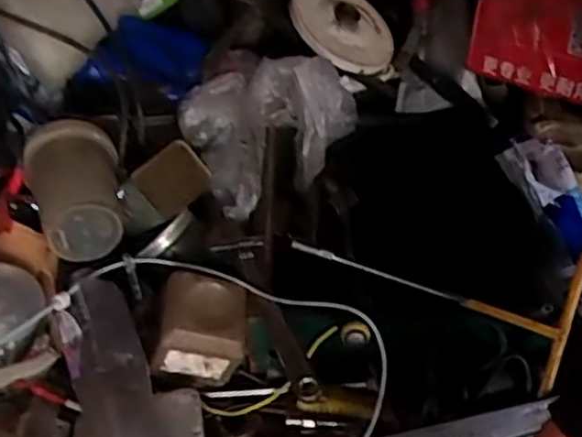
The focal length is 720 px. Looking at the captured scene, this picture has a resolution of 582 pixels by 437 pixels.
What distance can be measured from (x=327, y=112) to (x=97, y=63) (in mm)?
293

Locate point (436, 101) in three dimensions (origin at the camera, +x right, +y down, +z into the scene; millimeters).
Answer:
(194, -156, 947)

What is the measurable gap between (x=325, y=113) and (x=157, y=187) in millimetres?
211

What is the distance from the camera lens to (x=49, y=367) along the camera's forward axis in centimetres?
68.1

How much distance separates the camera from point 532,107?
0.88 metres

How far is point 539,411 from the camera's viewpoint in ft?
2.19

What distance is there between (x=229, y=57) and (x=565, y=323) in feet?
1.69

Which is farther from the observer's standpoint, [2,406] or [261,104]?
[261,104]

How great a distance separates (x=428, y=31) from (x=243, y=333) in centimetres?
53.3

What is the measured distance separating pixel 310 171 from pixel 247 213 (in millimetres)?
113

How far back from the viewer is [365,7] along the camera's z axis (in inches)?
38.55

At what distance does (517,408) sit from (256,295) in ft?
0.88

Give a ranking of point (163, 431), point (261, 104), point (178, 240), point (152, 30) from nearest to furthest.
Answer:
point (163, 431) < point (178, 240) < point (261, 104) < point (152, 30)

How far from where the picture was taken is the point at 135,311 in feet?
2.32

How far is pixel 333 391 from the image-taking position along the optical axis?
0.73 m

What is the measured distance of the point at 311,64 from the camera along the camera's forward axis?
824 mm

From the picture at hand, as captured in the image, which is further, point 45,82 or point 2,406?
point 45,82

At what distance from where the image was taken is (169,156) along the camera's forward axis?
0.79 meters

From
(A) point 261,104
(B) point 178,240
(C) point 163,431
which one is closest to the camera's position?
(C) point 163,431

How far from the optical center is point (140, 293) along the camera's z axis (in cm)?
69.8

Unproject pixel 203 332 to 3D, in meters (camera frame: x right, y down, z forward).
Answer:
(-0.081, 0.104, 0.673)

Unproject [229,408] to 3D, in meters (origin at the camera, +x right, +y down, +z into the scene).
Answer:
(-0.061, 0.188, 0.727)
